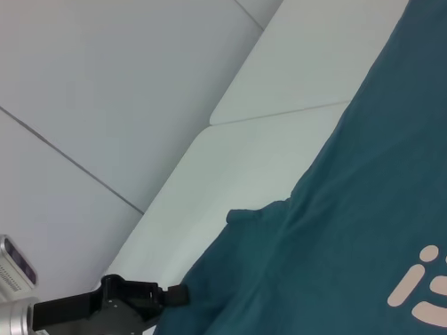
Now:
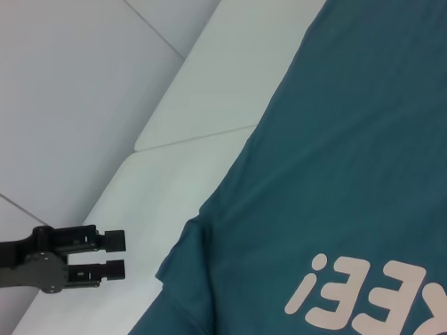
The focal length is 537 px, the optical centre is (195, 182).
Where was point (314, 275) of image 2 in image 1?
[421, 267]
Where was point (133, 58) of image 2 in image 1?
[211, 28]
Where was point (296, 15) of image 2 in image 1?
out of view
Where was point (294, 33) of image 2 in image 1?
[391, 2]
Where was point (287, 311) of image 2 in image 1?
[390, 303]
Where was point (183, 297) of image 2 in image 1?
[269, 279]
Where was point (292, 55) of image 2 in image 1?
[390, 26]
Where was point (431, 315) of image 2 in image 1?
out of view
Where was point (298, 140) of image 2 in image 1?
[398, 119]
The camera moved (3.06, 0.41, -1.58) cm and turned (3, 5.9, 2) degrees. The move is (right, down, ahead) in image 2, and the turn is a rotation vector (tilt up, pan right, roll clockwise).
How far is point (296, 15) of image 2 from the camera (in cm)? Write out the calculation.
Same point in image 1: out of view, so can't triangulate
Depth by eye: about 72.0 cm
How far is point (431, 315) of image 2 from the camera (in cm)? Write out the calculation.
Same point in image 1: out of view, so can't triangulate
Depth by eye: about 31.4 cm
